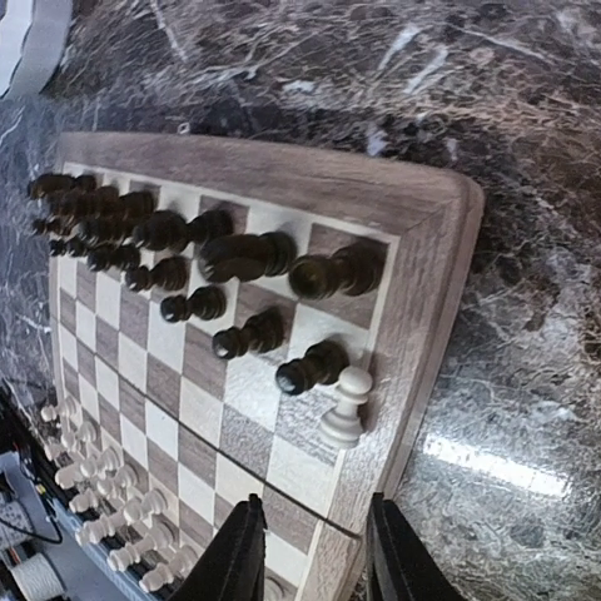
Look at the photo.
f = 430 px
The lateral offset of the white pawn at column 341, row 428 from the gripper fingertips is 1 cm to the right.
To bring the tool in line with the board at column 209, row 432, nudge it left.
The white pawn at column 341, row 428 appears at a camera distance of 14 cm.
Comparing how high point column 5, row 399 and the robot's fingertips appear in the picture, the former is higher.
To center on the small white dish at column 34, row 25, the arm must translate left.
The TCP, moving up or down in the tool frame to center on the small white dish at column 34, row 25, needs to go 18 cm up.
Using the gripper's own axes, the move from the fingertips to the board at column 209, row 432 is 5 cm to the left, 6 cm down and 9 cm forward.
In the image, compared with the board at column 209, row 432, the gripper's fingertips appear lower.
